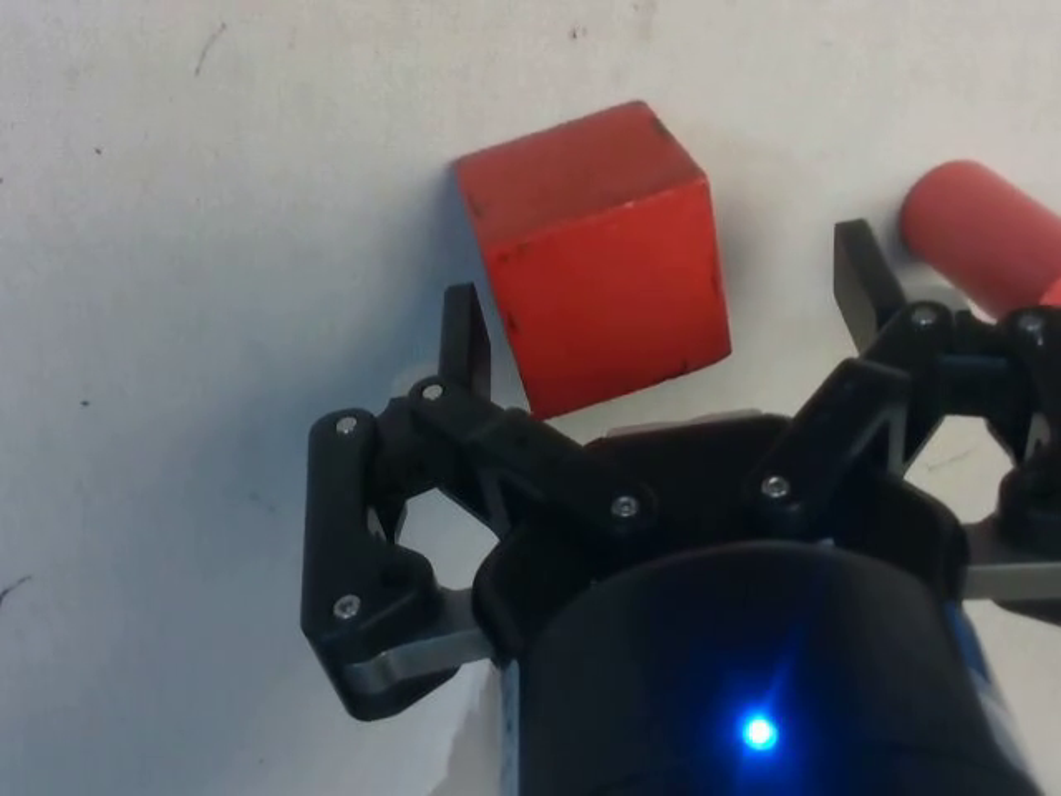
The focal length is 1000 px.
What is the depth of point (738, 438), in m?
0.15
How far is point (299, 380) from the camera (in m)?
0.27
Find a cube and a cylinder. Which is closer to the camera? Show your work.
Cube: pixel (594, 254), depth ≈ 21.2 cm
Cylinder: pixel (980, 232), depth ≈ 25.1 cm
Comparison: 21.2 < 25.1
Answer: cube
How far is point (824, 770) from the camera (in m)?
0.10
